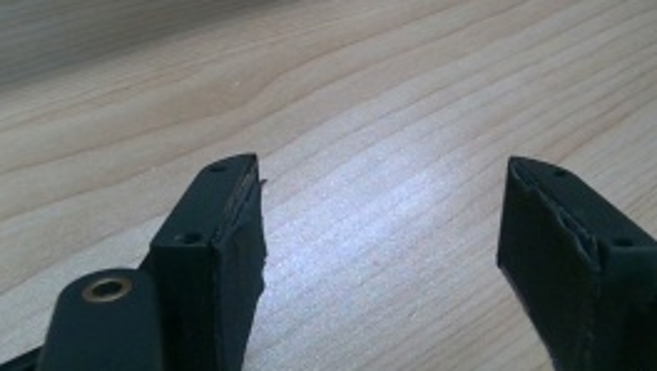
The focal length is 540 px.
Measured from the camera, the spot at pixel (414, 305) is 145 millimeters away.
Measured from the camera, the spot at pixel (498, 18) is 217 millimeters away.
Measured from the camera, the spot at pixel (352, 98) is 179 millimeters away.
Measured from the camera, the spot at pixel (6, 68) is 158 millimeters away.
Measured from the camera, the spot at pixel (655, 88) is 216 millimeters away.
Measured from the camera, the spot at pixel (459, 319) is 145 millimeters away.
